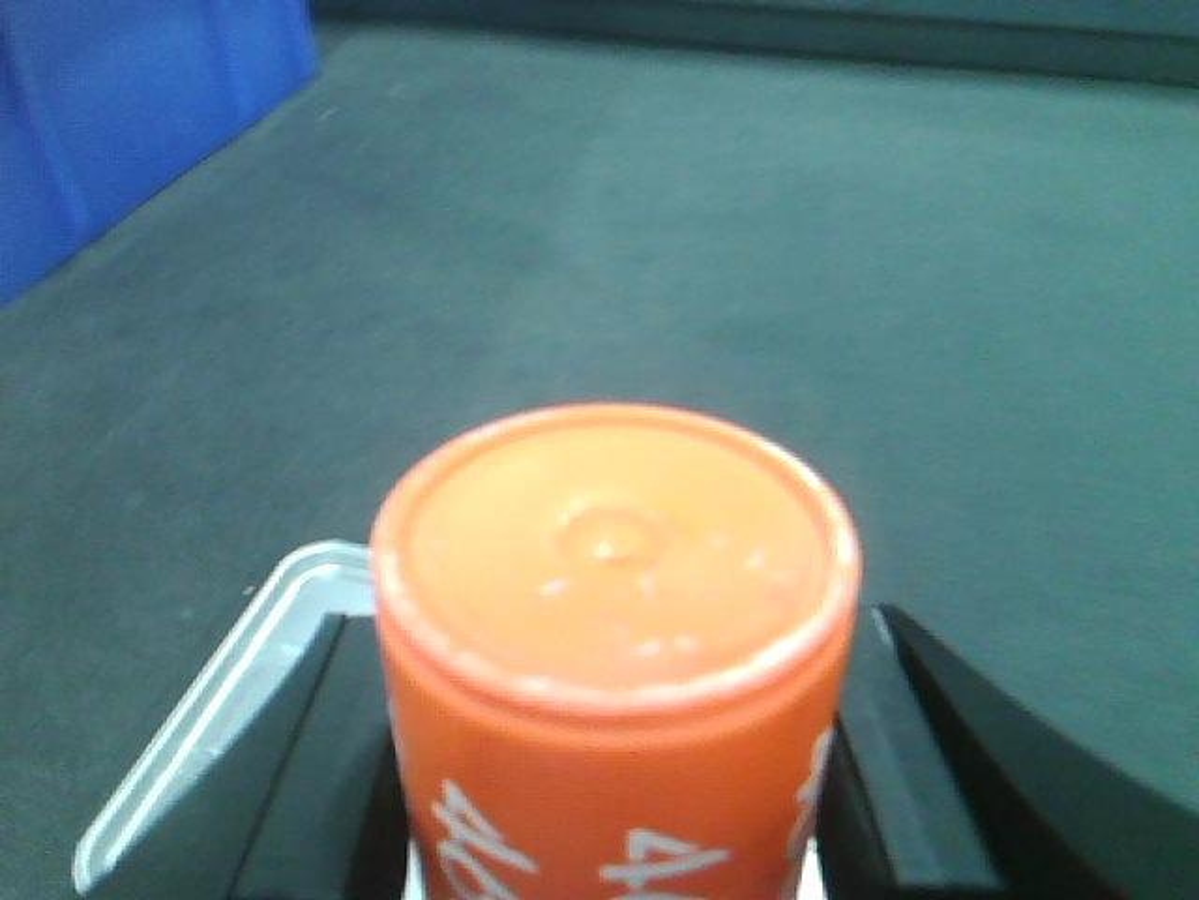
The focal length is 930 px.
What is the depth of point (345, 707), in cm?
8.2
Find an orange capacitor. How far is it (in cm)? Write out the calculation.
Pixel: (615, 619)
Edges: (383, 651), (849, 651)
Span in the image = 849 − 383 = 466 px
Actual span ≈ 3.6 cm
Depth = focal length × actual span ÷ span in the image = 930 × 3.6 ÷ 466 = 7.2 cm
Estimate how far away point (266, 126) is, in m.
0.73
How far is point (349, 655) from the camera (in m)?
0.09
